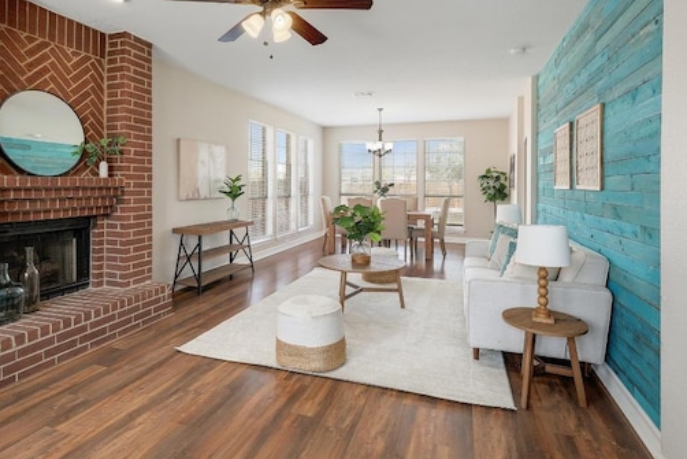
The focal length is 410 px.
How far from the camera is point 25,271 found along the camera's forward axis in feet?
9.91

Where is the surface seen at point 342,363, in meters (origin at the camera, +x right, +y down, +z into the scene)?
(-0.01, 0.91, 2.83)

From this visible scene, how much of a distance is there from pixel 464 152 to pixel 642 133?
6642 mm

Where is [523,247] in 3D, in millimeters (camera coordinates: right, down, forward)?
(998, 95, 2345)

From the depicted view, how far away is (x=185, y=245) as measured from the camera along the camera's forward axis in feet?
15.9

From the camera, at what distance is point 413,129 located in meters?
8.86

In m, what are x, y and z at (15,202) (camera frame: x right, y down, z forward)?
(-2.38, -0.20, 2.84)

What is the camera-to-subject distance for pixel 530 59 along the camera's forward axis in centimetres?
440

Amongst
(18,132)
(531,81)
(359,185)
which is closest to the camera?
(18,132)

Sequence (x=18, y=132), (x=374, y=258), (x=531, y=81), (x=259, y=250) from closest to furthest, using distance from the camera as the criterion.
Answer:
(x=18, y=132), (x=374, y=258), (x=531, y=81), (x=259, y=250)

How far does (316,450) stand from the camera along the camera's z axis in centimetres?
195

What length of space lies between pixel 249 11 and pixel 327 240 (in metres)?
4.60

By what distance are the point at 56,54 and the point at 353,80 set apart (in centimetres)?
324

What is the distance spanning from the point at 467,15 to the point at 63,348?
3.93 meters

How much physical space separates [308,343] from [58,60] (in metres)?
3.07

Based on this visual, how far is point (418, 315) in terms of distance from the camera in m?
3.88

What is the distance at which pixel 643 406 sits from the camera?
6.96ft

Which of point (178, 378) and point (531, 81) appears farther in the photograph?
point (531, 81)

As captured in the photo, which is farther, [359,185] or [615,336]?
[359,185]

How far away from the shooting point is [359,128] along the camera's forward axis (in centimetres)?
929

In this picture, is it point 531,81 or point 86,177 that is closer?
point 86,177

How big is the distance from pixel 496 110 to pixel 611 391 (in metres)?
5.86

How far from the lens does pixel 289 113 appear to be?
7646 mm
